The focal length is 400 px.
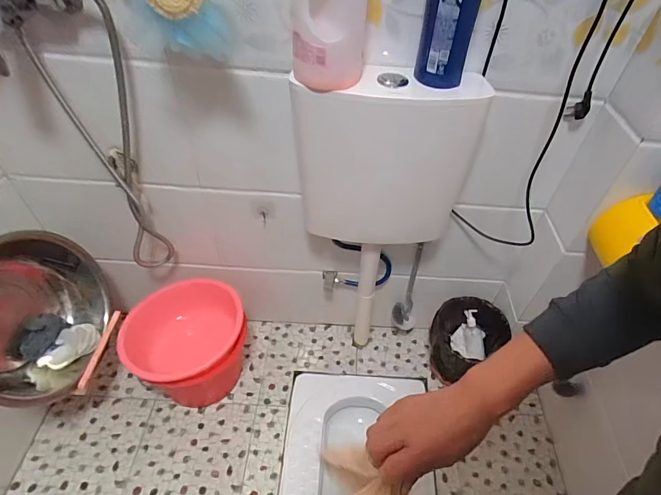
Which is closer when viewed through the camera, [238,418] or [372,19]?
[372,19]

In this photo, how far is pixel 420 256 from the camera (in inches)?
44.81

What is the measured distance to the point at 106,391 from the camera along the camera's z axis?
4.100 ft

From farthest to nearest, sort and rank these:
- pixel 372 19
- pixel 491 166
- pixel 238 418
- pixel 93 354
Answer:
pixel 238 418 → pixel 93 354 → pixel 491 166 → pixel 372 19

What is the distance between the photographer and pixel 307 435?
1203 mm

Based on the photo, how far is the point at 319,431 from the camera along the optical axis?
1.219 meters

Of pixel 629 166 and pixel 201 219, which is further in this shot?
pixel 201 219

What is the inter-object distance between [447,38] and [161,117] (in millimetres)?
594

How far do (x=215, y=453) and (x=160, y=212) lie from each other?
0.678 m

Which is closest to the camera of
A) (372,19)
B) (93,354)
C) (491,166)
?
(372,19)

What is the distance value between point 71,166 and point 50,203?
0.147 meters

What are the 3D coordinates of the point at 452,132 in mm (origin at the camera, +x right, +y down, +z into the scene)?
(239, -223, 768)

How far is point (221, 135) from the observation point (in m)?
0.931

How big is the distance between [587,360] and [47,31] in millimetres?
961

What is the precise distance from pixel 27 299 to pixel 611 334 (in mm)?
1216

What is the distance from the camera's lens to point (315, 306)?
53.36 inches

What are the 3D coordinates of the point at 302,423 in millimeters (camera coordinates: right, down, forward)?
(-79, 529, 1225)

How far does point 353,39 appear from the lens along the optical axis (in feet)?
2.361

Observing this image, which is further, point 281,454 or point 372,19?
point 281,454

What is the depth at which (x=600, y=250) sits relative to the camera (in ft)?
2.731

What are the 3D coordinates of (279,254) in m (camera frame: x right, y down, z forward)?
(-0.144, 0.021, 1.185)

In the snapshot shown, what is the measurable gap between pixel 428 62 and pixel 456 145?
7.11 inches

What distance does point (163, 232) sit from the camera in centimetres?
113.3
